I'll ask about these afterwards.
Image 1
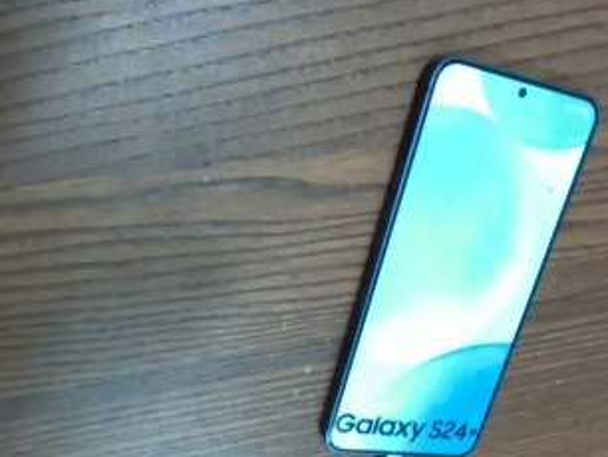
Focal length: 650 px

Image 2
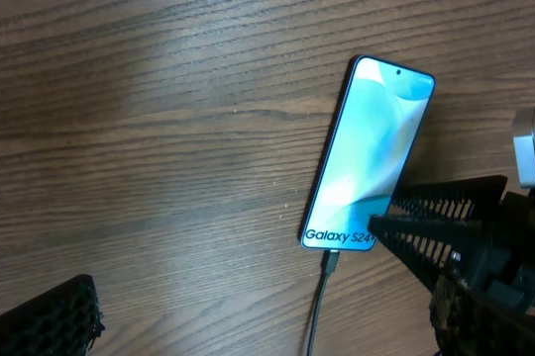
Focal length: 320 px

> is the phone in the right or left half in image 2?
Right.
